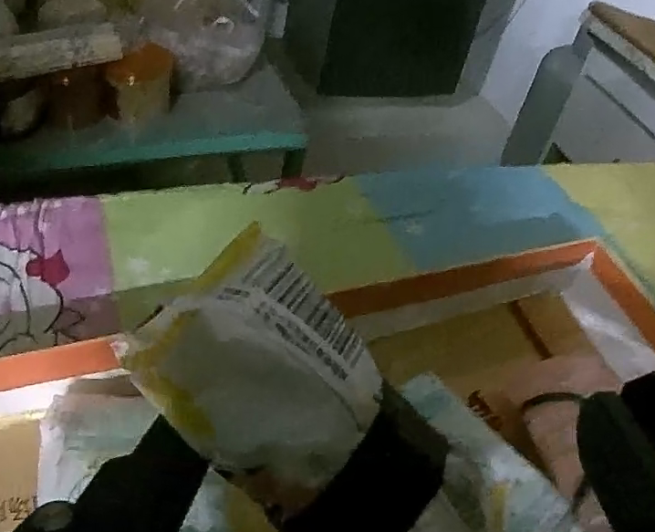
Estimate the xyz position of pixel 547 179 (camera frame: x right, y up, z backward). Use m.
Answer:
(0.138, 0.054, -0.330)

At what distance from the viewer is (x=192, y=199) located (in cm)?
26.3

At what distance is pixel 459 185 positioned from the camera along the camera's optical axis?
308mm

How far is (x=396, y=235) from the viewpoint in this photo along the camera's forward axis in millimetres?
269

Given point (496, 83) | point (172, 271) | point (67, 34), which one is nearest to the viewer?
point (172, 271)

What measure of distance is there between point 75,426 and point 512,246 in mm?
221

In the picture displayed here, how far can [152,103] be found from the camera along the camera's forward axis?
2.531 feet

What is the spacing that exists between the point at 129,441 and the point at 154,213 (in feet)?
0.432

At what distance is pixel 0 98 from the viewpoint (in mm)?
670

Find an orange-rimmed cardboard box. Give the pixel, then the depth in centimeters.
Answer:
(459, 274), 21.0 centimeters

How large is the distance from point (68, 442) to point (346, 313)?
103mm

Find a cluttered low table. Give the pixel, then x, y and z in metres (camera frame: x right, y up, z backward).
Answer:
(186,139), at (-0.207, 0.181, -0.783)

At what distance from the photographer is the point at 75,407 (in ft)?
0.499

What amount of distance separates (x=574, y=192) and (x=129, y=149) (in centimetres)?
62.1

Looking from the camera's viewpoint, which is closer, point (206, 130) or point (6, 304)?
point (6, 304)

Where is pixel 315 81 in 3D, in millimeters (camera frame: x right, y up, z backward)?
(-52, 629, -1855)

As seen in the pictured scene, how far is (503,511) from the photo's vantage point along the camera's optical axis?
0.137 meters

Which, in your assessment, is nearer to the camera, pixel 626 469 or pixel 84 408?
pixel 626 469

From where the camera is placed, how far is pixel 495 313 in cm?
23.4
